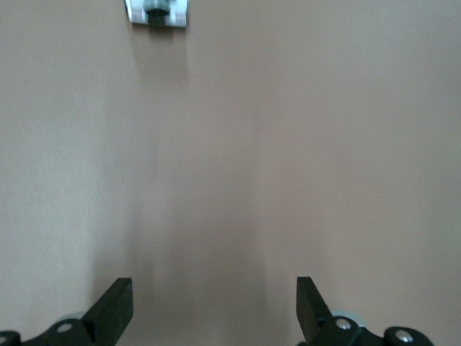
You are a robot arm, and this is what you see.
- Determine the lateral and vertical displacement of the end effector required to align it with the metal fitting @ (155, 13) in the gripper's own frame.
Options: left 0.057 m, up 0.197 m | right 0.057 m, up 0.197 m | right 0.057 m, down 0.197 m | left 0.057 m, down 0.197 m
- left 0.057 m, up 0.197 m
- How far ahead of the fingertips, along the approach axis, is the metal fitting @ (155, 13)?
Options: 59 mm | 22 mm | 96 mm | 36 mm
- 96 mm
